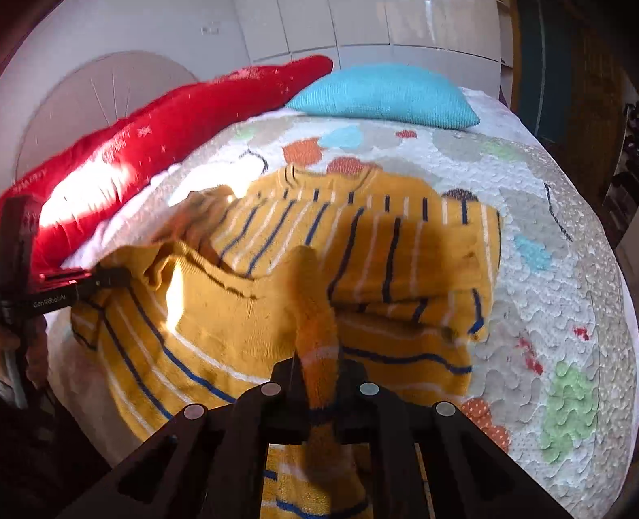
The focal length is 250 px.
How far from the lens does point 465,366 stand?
0.137m

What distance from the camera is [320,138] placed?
1.494 feet

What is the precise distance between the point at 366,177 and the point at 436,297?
0.187m

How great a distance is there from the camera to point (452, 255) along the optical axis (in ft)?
0.596

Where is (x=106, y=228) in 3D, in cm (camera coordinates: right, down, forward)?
(-49.8, -8.4, 42.2)

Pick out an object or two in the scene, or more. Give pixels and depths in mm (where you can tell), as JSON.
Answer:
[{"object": "bed", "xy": [569, 279]}, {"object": "turquoise cushion", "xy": [383, 96], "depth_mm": 435}]

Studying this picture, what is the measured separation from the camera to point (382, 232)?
0.695 feet

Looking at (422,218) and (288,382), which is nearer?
(288,382)

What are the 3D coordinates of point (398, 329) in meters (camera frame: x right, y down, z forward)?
(0.055, 0.048, 0.162)

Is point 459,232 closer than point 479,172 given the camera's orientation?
Yes

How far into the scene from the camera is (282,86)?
72.5 centimetres

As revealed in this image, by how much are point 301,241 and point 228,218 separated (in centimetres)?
11.3

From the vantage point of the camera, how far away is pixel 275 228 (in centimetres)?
25.2

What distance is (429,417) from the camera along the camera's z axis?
0.203 ft

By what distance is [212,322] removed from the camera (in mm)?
189

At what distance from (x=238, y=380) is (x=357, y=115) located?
0.549 meters

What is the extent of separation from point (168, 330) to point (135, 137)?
538 millimetres

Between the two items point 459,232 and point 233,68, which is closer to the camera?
point 459,232
